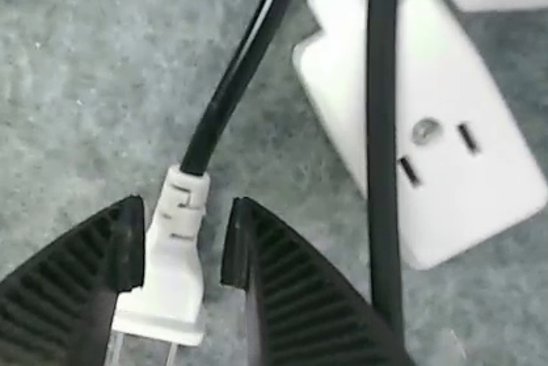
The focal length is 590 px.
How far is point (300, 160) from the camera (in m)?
0.135
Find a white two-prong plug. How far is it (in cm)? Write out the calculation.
Pixel: (163, 310)
Endpoints: (154, 339), (202, 176)
Apparent size = √((202 − 154)² + (339 − 176)²) = 170 px
True size ≈ 3.6 cm
Depth = focal length × true size / apparent size = 590 × 3.6 / 170 = 12.5 cm
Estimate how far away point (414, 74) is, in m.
0.109
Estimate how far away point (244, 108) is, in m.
0.132
